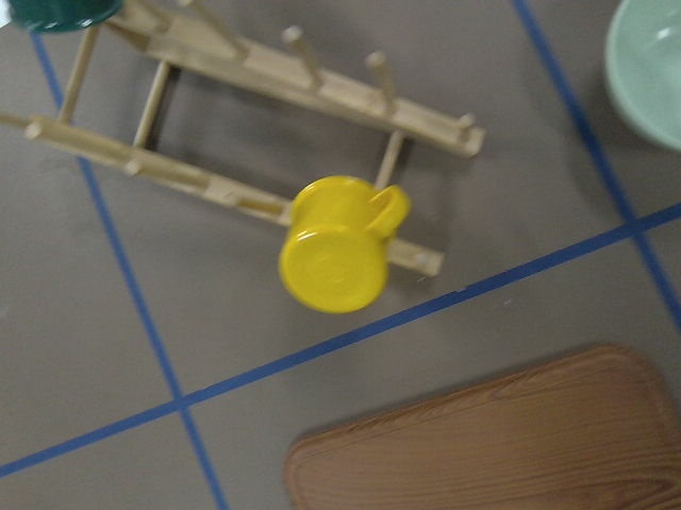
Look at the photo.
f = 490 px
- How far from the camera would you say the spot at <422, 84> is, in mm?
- ~394 millimetres
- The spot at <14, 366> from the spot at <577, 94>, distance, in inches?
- ~21.6 inches
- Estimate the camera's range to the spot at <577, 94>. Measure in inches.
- ~14.7 inches
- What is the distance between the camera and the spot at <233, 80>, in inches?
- ~16.2 inches
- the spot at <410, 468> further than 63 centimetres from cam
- no
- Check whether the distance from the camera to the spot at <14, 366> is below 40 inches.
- yes
